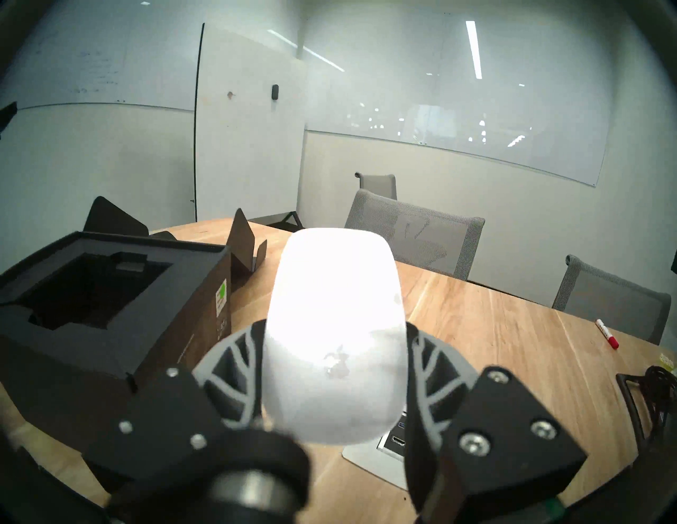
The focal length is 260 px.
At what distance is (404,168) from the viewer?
2.36 m

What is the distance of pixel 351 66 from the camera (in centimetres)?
234.2

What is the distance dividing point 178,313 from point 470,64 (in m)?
2.65

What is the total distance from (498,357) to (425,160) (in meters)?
2.17

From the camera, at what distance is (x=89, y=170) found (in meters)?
1.33

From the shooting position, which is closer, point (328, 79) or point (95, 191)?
point (95, 191)

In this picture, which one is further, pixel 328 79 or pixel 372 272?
pixel 328 79

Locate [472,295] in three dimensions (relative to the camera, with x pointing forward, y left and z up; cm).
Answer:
(64.7, -36.0, -10.7)

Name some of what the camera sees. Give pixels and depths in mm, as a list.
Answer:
- small white rounded mouse (335, 329): 98 mm

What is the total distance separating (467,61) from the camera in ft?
6.11

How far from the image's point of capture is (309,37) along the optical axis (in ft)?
8.05

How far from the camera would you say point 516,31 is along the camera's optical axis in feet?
5.20

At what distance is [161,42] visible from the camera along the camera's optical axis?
1.40 m

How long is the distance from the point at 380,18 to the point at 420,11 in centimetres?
38.9

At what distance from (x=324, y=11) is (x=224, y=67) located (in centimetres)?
153.4

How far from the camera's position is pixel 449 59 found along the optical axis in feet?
6.33

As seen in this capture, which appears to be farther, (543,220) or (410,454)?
(543,220)

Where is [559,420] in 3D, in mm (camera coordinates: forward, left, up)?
(292, -330, -244)
